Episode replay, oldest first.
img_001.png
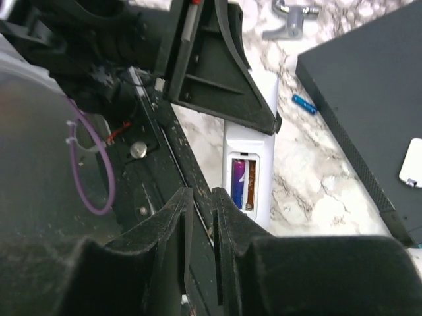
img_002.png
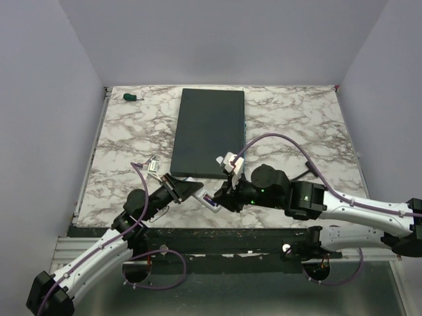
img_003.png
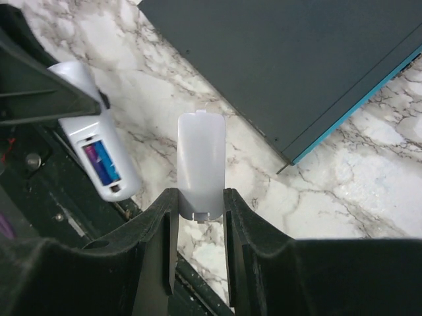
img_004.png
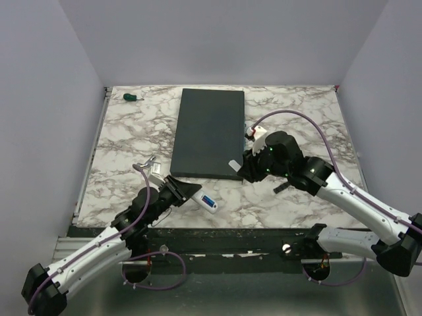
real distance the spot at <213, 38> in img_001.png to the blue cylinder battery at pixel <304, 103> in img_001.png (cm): 23.5
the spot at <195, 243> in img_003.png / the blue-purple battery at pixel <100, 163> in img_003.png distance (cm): 17.2
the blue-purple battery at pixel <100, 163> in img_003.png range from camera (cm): 25.3
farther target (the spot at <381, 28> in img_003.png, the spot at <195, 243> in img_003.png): spot at <195, 243> in img_003.png
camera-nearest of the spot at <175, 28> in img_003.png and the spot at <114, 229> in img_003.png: spot at <175, 28> in img_003.png
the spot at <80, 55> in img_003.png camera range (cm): 41.0
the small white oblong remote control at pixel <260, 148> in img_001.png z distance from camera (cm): 21.4
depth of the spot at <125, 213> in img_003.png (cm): 38.7
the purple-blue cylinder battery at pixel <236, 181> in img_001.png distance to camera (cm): 22.4
